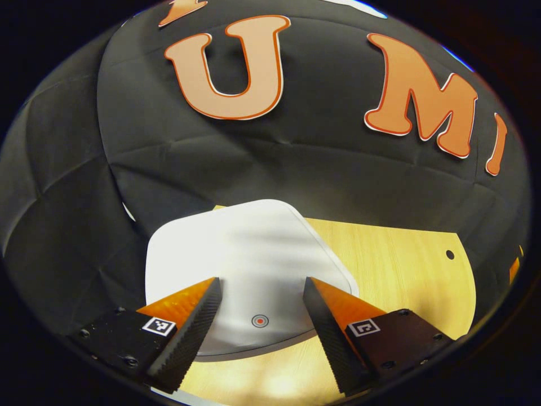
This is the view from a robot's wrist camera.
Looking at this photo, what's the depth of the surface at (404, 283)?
The camera is 42.1 centimetres from the surface at (404, 283).
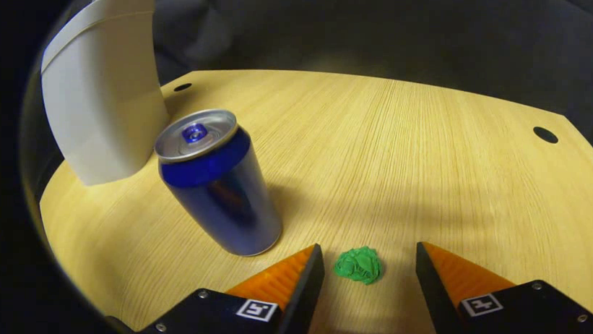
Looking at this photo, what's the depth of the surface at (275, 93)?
The camera is 41.0 centimetres from the surface at (275, 93).
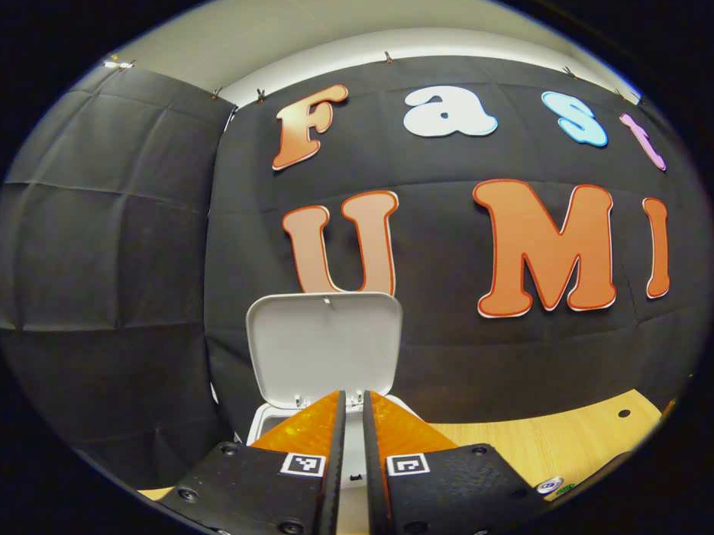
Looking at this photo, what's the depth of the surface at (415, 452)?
The camera is 7.1 centimetres from the surface at (415, 452).
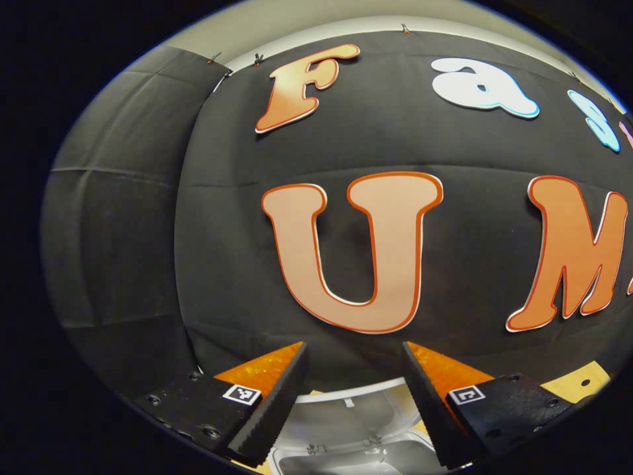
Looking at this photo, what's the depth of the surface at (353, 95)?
The camera is 38.3 centimetres from the surface at (353, 95).
